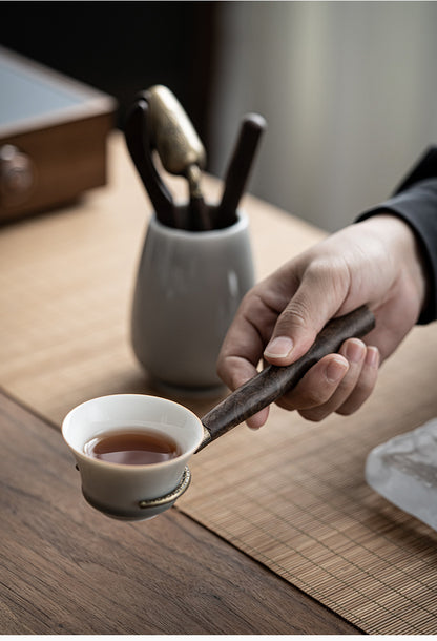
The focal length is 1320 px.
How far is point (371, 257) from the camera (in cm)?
75.6
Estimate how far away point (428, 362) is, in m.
0.823
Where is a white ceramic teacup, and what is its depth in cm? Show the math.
Location: (127, 477)
Edges: (97, 508), (164, 398)
Apparent size = sqrt((164 - 97)^2 + (508 - 398)^2) = 129 px
Real size: about 5.9 cm
Depth = focal length * real size / apparent size = 1320 * 5.9 / 129 = 60.4 cm
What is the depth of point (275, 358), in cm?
66.6
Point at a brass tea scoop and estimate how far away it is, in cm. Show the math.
Location: (179, 147)
Edges: (155, 85), (207, 228)
Apparent size = sqrt((207 - 155)^2 + (228 - 85)^2) = 152 px
Real size: about 8.7 cm
Depth = focal length * real size / apparent size = 1320 * 8.7 / 152 = 75.6 cm
